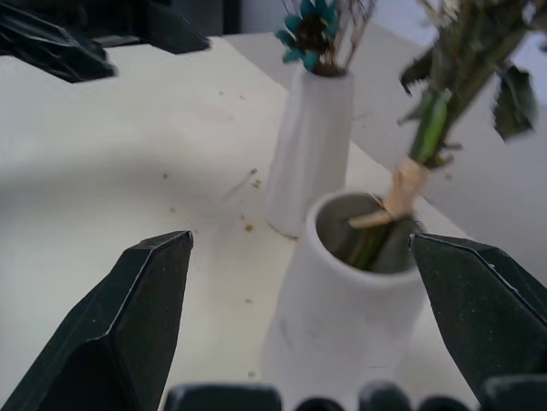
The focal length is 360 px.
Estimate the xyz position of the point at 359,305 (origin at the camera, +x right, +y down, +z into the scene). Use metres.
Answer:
(0.035, 0.041, 0.147)

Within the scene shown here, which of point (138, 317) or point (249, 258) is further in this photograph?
point (249, 258)

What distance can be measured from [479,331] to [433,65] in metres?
0.107

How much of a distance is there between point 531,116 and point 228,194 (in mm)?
293

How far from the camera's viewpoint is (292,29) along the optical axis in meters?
0.234

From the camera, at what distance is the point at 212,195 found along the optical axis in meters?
0.368

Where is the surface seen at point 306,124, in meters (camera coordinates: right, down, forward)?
(0.025, -0.060, 0.269)

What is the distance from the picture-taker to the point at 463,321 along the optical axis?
7.9 centimetres

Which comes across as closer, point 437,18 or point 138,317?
point 138,317

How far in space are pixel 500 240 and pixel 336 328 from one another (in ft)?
0.938

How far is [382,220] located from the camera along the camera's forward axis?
0.537 ft

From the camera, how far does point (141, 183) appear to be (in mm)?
372

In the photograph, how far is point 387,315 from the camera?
0.149m

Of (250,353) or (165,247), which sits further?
(250,353)

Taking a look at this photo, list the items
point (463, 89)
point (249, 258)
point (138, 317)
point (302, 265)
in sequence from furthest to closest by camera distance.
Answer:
point (249, 258) > point (302, 265) > point (463, 89) > point (138, 317)

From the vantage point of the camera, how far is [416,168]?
148mm

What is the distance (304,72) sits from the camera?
0.843 ft

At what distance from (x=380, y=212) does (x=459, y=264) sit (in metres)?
0.085

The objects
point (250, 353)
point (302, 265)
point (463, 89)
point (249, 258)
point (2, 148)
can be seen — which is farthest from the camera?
point (2, 148)

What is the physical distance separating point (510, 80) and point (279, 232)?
234 millimetres

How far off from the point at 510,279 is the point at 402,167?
0.297ft

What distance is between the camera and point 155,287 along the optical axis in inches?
2.89

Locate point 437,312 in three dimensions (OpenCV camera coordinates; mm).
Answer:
(42, 27, 91)
